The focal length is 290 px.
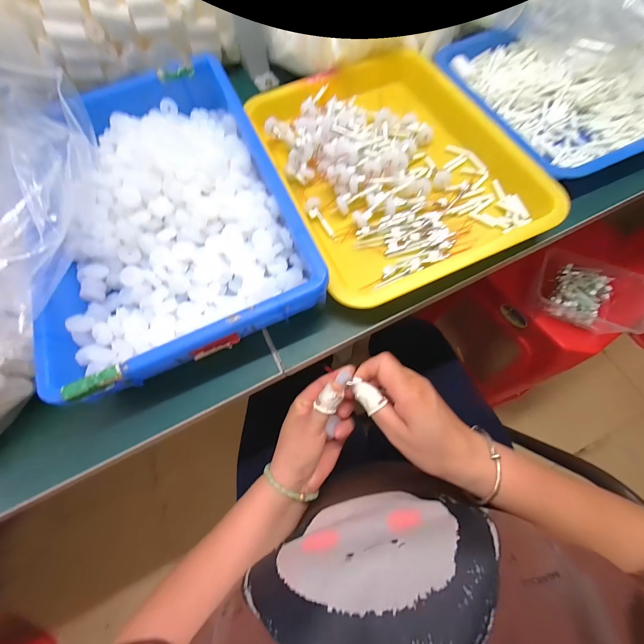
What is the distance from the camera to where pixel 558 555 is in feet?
0.622

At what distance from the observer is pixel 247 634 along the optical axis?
177mm

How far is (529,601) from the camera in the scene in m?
0.170

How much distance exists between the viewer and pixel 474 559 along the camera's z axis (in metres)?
0.196

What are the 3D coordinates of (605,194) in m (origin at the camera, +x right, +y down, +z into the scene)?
(0.323, -0.145, 0.330)

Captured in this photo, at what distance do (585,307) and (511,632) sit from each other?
0.537m

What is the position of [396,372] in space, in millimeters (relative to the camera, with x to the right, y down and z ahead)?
(70, 47, 271)

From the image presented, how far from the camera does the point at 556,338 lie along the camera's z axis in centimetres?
53.3

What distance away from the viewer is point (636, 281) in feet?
1.639

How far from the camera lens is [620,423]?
3.170 ft

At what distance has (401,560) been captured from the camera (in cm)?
20.3

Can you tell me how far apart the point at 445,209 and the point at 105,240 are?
1.203 ft

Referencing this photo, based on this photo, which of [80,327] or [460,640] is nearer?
[460,640]

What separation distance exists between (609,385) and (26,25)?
1575 millimetres

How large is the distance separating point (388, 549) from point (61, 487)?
0.282 m

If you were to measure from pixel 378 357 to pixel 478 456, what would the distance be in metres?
0.122

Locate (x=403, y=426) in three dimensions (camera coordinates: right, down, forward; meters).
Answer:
(0.073, 0.094, 0.260)

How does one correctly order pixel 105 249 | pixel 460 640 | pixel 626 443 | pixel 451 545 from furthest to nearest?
pixel 626 443
pixel 105 249
pixel 451 545
pixel 460 640

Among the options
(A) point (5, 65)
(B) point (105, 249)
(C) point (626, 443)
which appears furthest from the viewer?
(C) point (626, 443)

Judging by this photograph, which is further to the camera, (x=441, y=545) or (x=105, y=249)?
(x=105, y=249)

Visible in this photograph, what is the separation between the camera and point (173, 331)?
27.1cm

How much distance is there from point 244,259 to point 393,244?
0.517 ft
